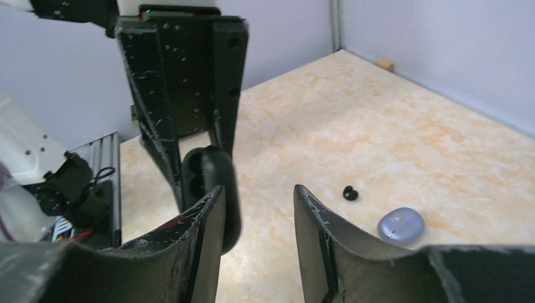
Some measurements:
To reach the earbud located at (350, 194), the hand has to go right.
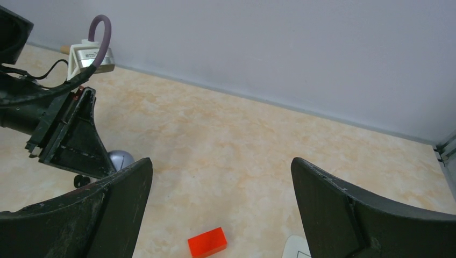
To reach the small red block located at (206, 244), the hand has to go left.
